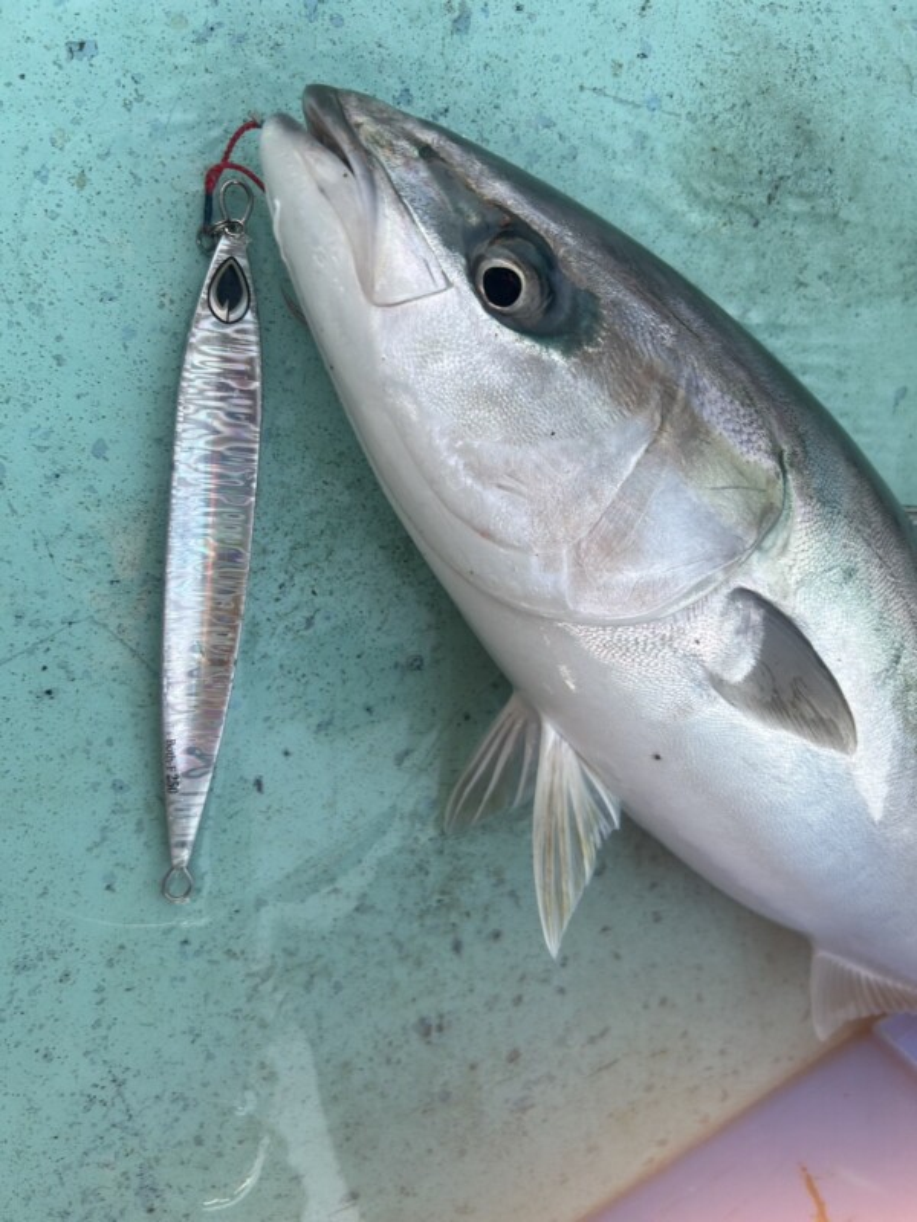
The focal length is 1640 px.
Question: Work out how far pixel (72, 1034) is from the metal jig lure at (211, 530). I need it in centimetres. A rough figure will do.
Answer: As the crow flies, pixel (72, 1034) to the metal jig lure at (211, 530) is 14 cm.

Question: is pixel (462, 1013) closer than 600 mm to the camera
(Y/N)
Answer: Y.

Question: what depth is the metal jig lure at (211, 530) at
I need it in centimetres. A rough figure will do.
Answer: The distance from the camera to the metal jig lure at (211, 530) is 43 cm.

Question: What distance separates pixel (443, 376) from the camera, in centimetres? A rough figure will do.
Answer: Pixel (443, 376) has a depth from the camera of 39 cm.

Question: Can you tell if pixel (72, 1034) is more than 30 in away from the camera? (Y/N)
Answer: N.

